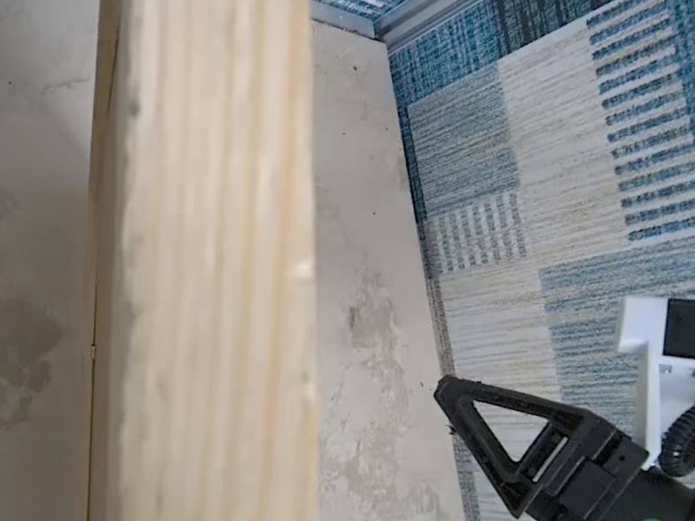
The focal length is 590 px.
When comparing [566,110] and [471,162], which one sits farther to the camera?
[471,162]

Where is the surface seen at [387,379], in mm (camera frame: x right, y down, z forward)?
(33, 114, 621)

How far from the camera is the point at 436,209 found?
764 mm

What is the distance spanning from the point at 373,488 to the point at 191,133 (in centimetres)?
55.9

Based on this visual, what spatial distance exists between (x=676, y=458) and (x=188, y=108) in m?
0.378

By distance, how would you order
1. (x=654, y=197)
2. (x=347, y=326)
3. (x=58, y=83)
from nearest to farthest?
(x=58, y=83), (x=347, y=326), (x=654, y=197)

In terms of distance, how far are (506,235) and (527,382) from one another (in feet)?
0.498

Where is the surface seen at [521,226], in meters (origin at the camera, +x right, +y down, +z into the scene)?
(0.172, -0.030, 0.705)

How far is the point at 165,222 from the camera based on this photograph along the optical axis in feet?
0.186

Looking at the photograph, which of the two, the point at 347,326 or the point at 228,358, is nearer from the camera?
the point at 228,358

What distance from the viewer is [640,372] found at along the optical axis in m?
0.388

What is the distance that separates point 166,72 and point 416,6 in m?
0.728

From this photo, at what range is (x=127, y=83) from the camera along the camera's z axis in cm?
5.9

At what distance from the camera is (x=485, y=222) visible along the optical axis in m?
0.728

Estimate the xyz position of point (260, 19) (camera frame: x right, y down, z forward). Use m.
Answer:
(-0.010, -0.024, 0.065)

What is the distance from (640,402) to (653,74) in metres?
0.351

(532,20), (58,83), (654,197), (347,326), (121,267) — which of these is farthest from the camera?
(532,20)

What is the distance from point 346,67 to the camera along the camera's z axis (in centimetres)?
67.0

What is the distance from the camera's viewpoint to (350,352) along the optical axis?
0.583 metres

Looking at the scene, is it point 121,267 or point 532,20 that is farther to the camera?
point 532,20

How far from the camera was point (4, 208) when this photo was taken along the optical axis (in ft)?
1.119

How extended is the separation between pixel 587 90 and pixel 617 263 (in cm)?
15.8

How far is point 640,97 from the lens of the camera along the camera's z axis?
2.092ft
